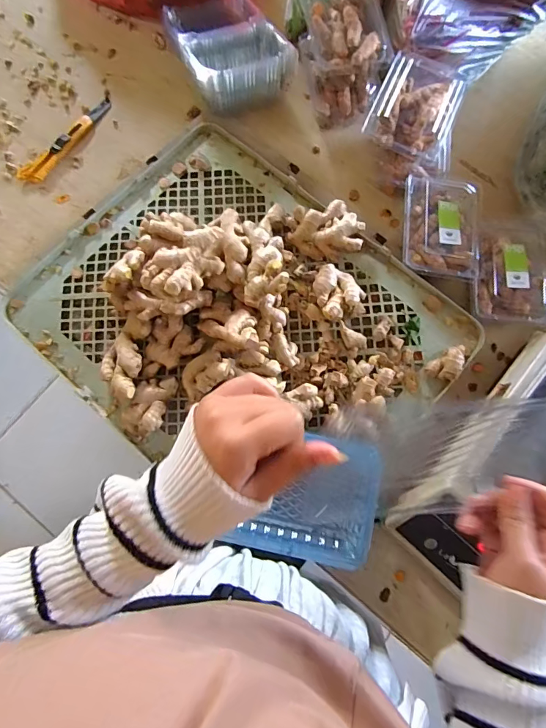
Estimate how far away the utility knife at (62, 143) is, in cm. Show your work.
Edge pixels: (20, 181), (111, 104)
Physical size parallel to the image plane ≈ 18.3 cm
Size in pixels = sqrt((111 - 20)^2 + (181 - 104)^2) = 119 px
Focal length ≈ 420 px
Distance from the camera = focal length * physical size / size in pixels = 420 * 18.3 / 119 = 64.6 cm
